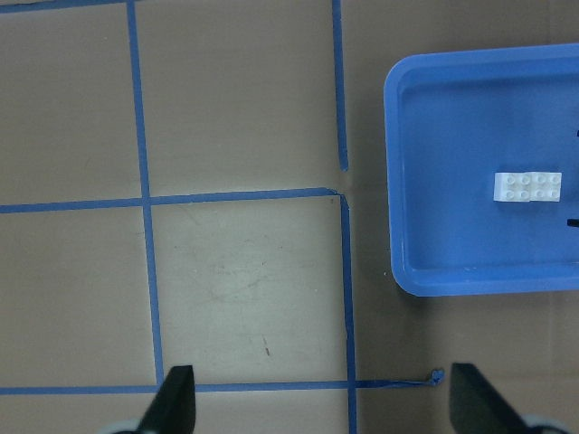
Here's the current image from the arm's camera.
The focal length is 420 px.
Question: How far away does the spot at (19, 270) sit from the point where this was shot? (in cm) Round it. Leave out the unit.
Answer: 54

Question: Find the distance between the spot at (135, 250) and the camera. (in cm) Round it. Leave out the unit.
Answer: 52

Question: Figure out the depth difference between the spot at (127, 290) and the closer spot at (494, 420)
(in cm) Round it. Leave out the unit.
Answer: 42

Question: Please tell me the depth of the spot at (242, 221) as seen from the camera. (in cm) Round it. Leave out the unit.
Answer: 51

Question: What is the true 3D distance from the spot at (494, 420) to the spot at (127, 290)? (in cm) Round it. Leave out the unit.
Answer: 50

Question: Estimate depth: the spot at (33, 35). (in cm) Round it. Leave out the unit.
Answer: 51

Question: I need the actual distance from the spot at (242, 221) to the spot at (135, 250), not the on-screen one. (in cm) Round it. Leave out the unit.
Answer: 14

